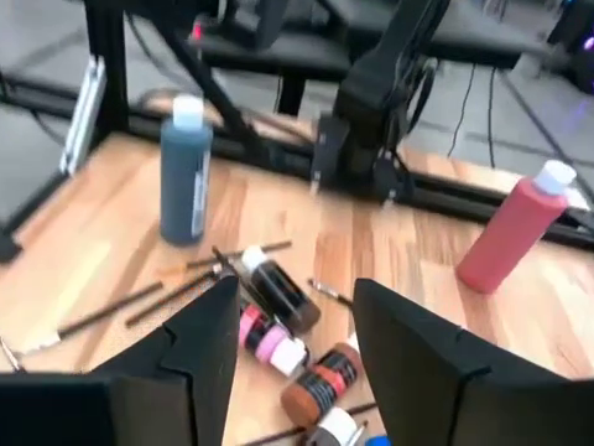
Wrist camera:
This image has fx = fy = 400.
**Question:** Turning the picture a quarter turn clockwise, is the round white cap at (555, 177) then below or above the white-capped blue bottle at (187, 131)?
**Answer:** Below.

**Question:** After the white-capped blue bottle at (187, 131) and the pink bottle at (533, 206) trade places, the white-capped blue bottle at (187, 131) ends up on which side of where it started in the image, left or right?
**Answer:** Right.

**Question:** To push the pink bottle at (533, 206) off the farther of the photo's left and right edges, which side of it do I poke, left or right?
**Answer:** Right.

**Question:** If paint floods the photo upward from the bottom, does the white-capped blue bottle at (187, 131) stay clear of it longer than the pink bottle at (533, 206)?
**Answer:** Yes.

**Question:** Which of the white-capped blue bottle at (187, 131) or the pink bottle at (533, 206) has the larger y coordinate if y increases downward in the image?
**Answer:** The pink bottle.

